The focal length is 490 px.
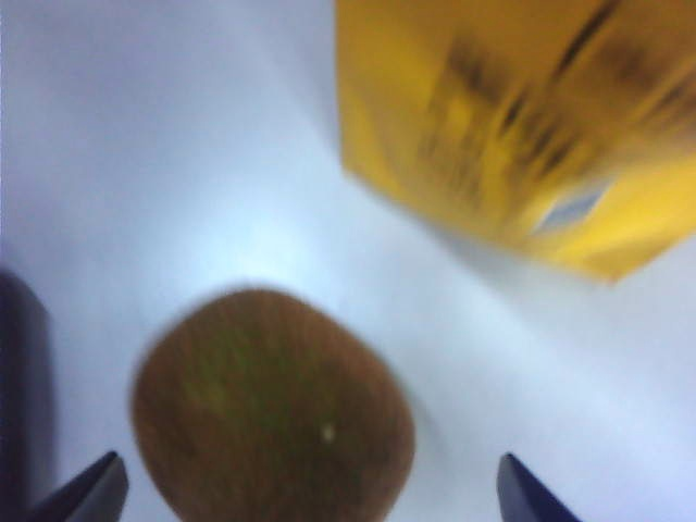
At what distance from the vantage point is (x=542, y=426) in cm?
14.8

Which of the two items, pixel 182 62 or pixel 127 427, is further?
pixel 182 62

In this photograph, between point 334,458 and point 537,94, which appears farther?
point 334,458

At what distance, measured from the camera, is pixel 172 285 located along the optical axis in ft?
0.521

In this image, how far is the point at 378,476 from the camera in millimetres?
118

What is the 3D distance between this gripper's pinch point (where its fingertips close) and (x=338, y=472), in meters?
0.020

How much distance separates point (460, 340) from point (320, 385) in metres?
0.058

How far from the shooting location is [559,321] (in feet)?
0.503

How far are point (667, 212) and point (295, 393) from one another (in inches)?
3.55

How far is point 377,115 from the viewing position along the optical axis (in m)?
0.102

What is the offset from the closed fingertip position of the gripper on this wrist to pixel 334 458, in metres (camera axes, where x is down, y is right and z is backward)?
(0.006, 0.004, -0.016)

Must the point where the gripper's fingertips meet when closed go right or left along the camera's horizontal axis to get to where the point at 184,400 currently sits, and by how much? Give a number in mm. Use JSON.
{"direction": "left", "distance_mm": 29}

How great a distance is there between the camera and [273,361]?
11.1 cm

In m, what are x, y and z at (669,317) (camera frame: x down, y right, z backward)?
(0.017, 0.096, -0.153)

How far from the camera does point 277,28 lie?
176mm

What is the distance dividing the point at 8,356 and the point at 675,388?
0.202 metres

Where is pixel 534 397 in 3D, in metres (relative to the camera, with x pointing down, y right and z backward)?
(0.041, 0.053, -0.149)

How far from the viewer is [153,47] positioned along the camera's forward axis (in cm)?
17.6

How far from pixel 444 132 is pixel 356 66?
21mm

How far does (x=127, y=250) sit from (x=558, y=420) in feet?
0.474

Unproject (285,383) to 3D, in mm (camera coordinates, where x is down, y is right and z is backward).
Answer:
(27, -16, -110)

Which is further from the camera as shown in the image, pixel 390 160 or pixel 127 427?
pixel 127 427

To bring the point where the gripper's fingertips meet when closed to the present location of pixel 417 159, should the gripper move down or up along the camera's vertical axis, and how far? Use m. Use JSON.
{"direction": "up", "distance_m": 0.060}

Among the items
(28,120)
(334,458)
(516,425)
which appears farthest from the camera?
(28,120)

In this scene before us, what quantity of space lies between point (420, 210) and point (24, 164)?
13.5 cm

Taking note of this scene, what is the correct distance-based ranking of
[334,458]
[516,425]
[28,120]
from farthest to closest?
[28,120] > [516,425] > [334,458]

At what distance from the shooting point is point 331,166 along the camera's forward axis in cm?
16.5
